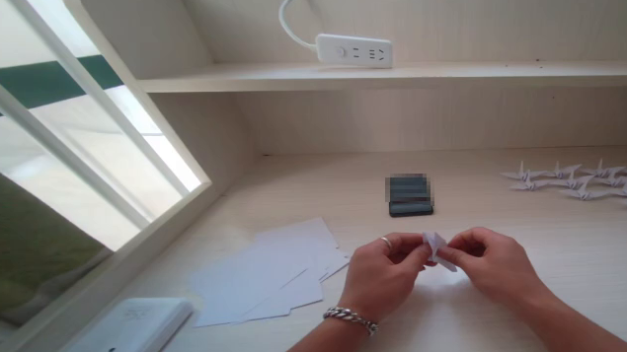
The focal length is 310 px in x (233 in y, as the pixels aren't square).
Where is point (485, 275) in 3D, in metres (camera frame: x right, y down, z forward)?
(0.153, 0.125, 0.249)

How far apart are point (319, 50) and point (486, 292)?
1.691 feet

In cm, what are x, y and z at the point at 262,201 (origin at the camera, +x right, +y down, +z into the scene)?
(-7.9, 6.3, 61.6)

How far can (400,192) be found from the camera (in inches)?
21.21

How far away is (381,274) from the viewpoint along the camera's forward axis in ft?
0.890

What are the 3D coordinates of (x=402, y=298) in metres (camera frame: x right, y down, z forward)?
(0.075, 0.153, 0.269)

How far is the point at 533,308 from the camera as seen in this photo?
20.1cm

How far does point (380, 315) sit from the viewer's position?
0.262 metres

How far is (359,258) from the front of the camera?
29.1 centimetres

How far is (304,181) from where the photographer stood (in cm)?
66.1

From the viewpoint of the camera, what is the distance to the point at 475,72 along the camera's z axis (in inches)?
18.59

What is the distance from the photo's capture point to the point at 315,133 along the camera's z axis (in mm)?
762

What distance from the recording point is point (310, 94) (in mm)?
728

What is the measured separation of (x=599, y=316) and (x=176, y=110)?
0.865m

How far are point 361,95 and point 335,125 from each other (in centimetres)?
10.3

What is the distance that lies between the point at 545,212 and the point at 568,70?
0.328 m

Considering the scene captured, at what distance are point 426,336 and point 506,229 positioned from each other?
0.738 ft
